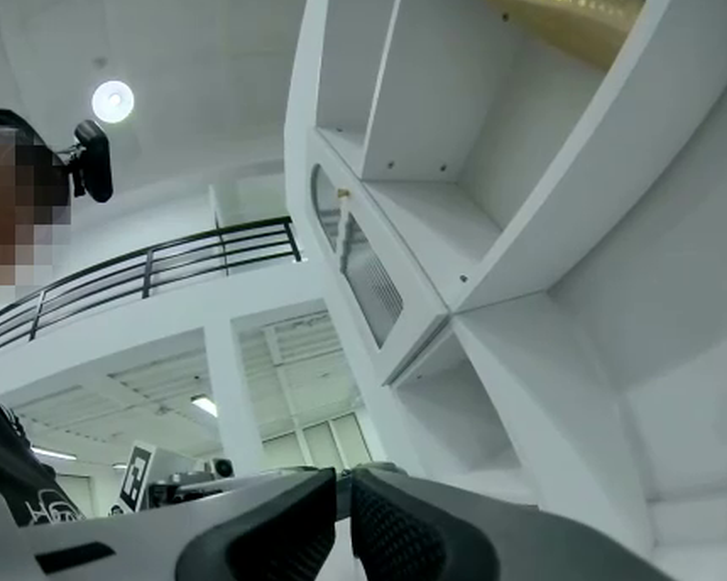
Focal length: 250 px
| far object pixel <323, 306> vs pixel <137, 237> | Pixel <137, 237> |
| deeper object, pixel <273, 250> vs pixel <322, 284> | Pixel <273, 250> |
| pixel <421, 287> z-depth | 0.36 m |
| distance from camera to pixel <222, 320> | 1.83 m |
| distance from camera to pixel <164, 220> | 3.04 m |
